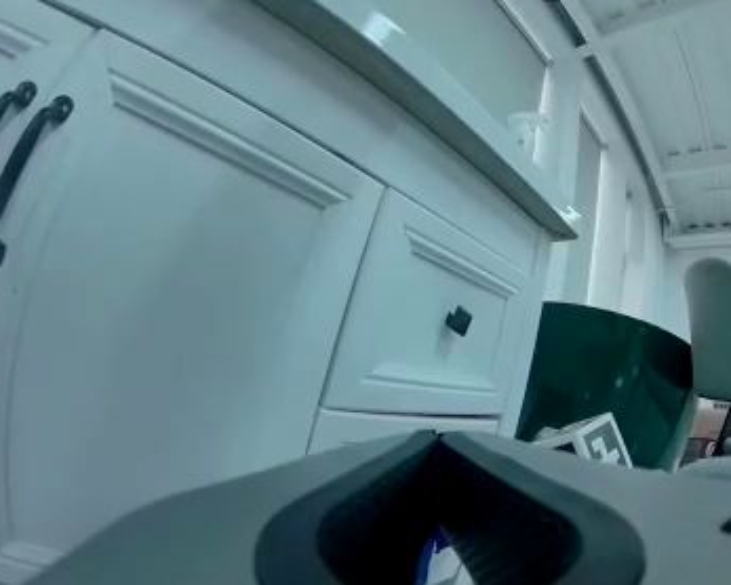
In camera coordinates, point (664, 251) has a depth of 2.728 metres.
Depth-wise, of point (483, 327) and point (354, 72), the nearer is point (354, 72).
Between point (702, 137) and point (357, 173), the one that lies farther from the camera is point (702, 137).
Point (350, 274) has a depth from the camera of 0.291 metres.
